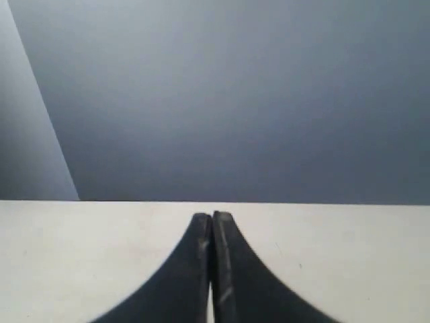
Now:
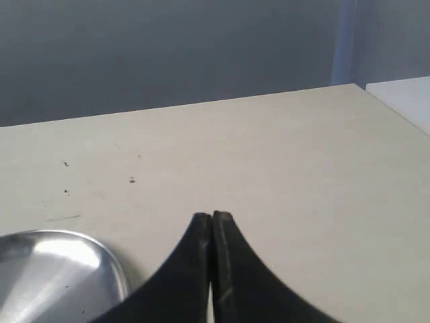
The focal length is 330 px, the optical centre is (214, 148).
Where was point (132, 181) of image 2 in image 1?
hidden
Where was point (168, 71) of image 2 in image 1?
[329, 167]
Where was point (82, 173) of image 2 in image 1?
hidden
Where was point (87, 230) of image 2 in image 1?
out of view
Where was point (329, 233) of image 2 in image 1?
out of view
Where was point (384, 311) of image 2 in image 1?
out of view
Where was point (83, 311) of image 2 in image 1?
out of view
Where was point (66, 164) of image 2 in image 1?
hidden
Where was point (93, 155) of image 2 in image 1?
hidden
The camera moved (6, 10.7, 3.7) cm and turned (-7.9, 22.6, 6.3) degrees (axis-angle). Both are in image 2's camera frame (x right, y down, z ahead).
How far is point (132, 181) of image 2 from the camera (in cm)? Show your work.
In image 1: hidden, so can't triangulate
Depth by eye ≈ 48.8 cm
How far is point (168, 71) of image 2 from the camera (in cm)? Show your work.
In image 1: (329, 167)
Lens distortion: small
Without the rotation = (329, 167) rotated by (7.9, -22.6, -6.3) degrees = (194, 116)
Parallax in y = 116 - 71 = 45 px
Pixels from centre = 116 - 148 = -32 px
Depth = (focal length * move down - pixels from centre * move ahead) / parallax = (330 * 10.7 - (-32) * 3.7) / 45 = (3531 - (-118.4)) / 45 = 3649.4 / 45 = 81.1 cm
